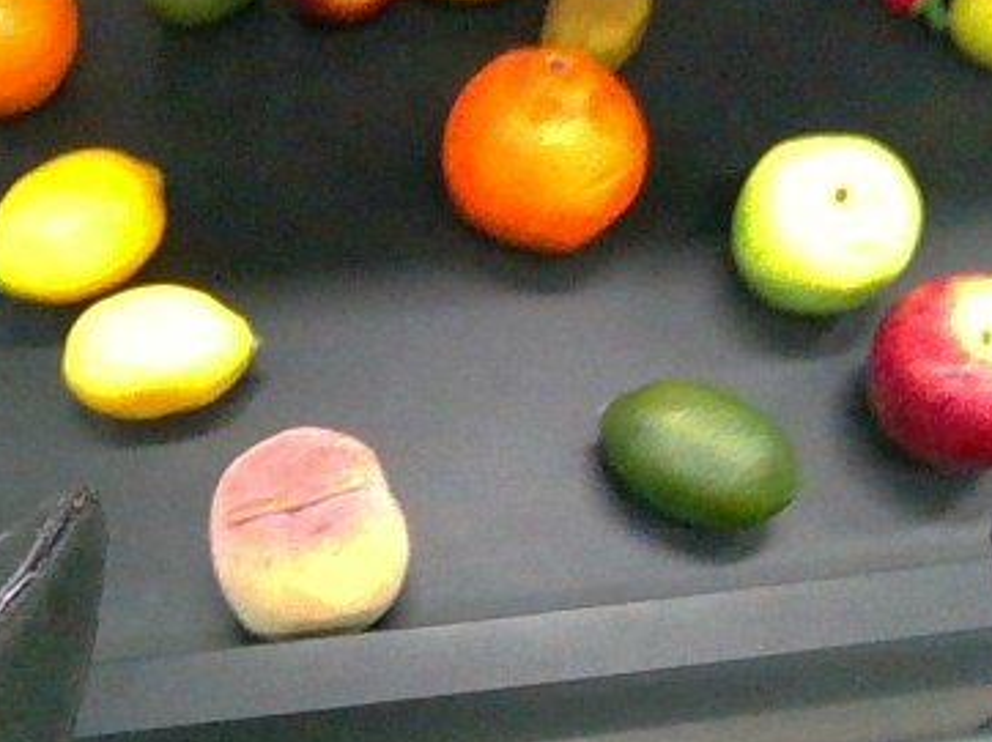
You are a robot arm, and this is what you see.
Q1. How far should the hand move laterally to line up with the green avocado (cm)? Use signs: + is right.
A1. 8.5

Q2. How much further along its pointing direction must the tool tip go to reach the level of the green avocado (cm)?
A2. 25.1

